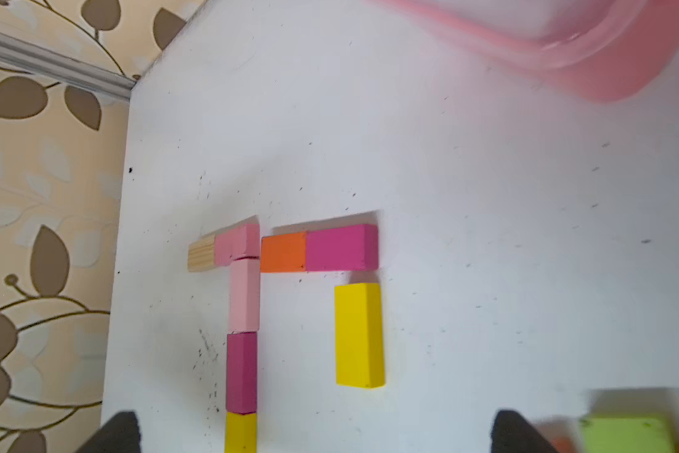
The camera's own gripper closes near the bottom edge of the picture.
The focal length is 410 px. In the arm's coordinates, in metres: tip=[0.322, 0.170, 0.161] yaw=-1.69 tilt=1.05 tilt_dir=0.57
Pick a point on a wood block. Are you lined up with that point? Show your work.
Wood block: at (203, 255)
Where the gripper would land if it went straight down: (557, 383)
Offset right in the picture ≈ -0.326 m
Offset up in the picture ≈ 0.090 m
Picture right, in the arm's axes = (cos(yaw), sin(yaw)) = (cos(-1.69), sin(-1.69)) = (-0.119, -0.993)
Picture up, in the arm's axes = (-sin(yaw), cos(yaw)) = (0.993, -0.119)
Move = offset right × picture right + offset up × picture up = -0.326 × (-0.119, -0.993) + 0.090 × (0.993, -0.119) = (0.128, 0.313) m
New position = tip + move = (0.322, 0.170) + (0.128, 0.313) = (0.450, 0.483) m
Length of the move = √(0.128² + 0.313²) = 0.338 m
Lined up (within 0.02 m)? 0.338 ≥ 0.02, so no
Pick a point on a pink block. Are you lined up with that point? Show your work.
Pink block: at (237, 242)
Where the gripper would land if it went straight down: (557, 383)
Offset right in the picture ≈ -0.256 m
Offset up in the picture ≈ 0.093 m
Picture right, in the arm's axes = (cos(yaw), sin(yaw)) = (cos(-1.69), sin(-1.69)) = (-0.119, -0.993)
Picture up, in the arm's axes = (-sin(yaw), cos(yaw)) = (0.993, -0.119)
Move = offset right × picture right + offset up × picture up = -0.256 × (-0.119, -0.993) + 0.093 × (0.993, -0.119) = (0.123, 0.243) m
New position = tip + move = (0.322, 0.170) + (0.123, 0.243) = (0.445, 0.413) m
Length of the move = √(0.123² + 0.243²) = 0.272 m
Lined up (within 0.02 m)? 0.272 ≥ 0.02, so no
